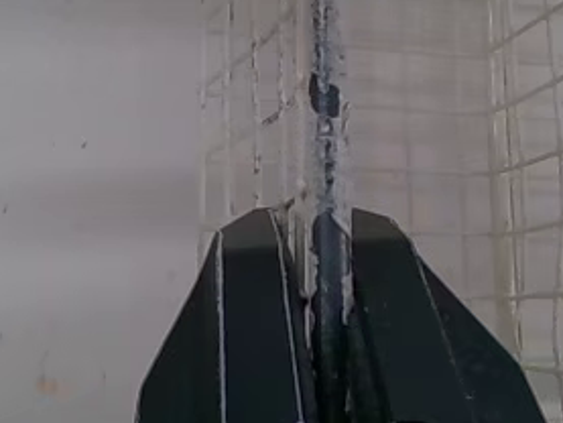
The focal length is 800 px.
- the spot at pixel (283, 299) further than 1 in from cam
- Yep.
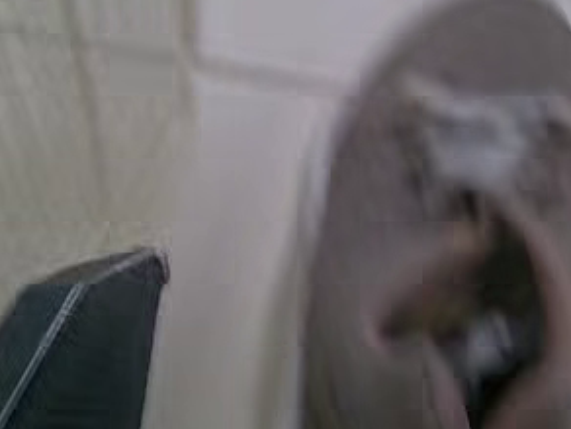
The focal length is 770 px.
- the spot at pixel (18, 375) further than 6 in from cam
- Nope.
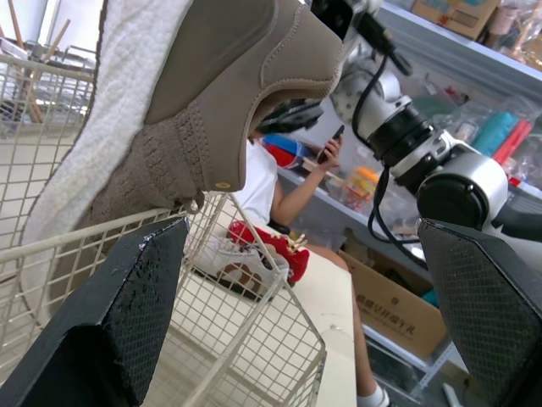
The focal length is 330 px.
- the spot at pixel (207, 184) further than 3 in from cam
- Yep.
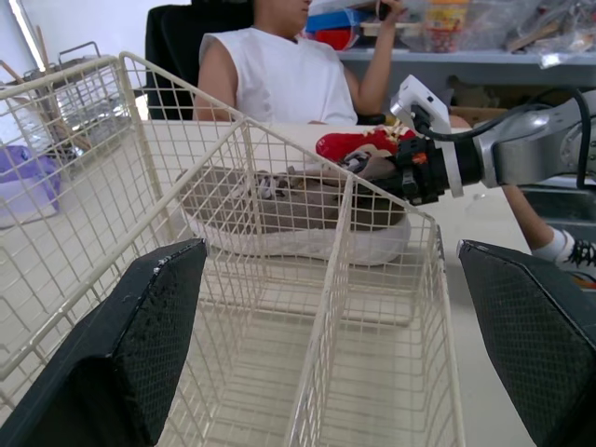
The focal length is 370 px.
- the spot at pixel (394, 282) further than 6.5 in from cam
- Yep.
